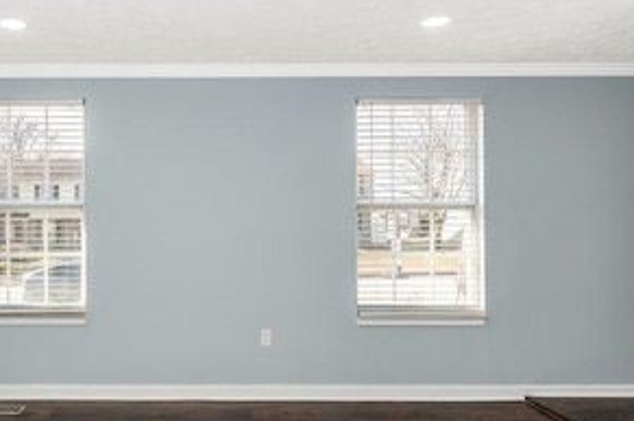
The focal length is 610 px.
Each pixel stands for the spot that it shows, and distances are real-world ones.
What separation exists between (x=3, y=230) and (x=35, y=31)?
5.28 ft

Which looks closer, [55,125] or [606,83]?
[55,125]

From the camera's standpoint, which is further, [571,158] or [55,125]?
[571,158]

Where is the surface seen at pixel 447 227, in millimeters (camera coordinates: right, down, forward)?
(918, 133, 4916)

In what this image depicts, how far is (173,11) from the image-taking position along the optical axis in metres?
3.21

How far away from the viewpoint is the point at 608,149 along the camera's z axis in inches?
201

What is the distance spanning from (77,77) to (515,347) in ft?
12.4

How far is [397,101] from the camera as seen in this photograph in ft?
15.7

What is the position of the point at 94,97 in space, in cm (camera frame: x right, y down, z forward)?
(-165, -84, 427)

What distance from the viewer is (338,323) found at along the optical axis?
4.63 m

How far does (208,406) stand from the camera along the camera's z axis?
13.9 feet

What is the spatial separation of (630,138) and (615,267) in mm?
958

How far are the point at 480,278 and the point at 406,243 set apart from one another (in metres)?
0.60

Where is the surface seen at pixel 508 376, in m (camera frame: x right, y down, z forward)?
(1.33, 1.22, 4.88)

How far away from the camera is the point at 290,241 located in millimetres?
4570

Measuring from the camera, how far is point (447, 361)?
189 inches

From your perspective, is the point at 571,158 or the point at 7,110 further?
the point at 571,158

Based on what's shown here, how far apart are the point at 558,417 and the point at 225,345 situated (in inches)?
88.5

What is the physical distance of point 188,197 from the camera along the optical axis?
4.42 metres

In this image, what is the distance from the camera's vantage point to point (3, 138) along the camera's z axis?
4164mm

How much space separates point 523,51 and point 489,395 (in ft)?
8.04
